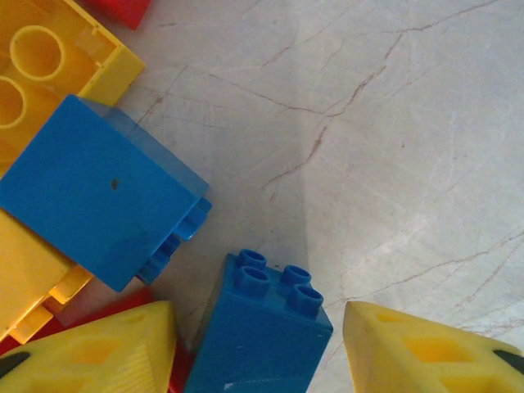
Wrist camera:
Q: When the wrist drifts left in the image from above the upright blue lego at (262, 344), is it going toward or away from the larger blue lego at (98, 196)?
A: Toward.
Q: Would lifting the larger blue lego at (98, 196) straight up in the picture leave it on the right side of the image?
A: No.
